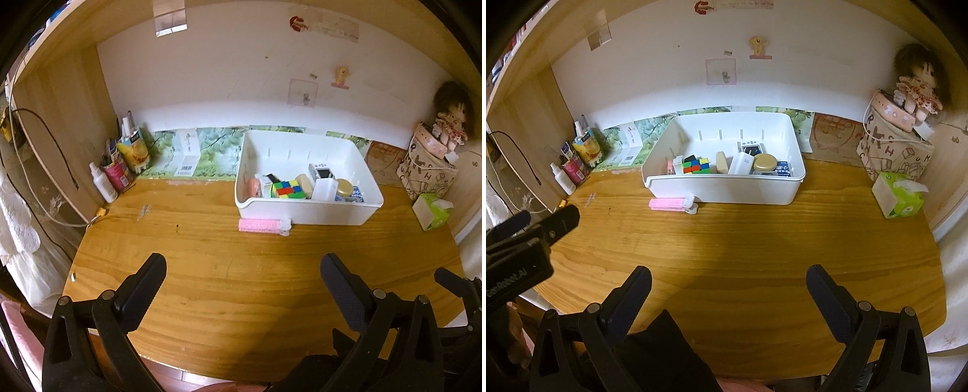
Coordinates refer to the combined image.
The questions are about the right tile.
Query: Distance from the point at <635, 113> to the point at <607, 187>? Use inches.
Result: The distance is about 9.1 in.
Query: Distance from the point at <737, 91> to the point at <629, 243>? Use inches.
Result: The distance is about 16.8 in.
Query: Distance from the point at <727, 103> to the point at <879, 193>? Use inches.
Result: The distance is about 17.0 in.
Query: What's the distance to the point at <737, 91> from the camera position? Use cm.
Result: Close to 38.3 cm.
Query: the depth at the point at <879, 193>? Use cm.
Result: Roughly 32.9 cm.
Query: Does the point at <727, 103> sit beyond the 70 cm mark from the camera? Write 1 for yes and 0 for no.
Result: 0
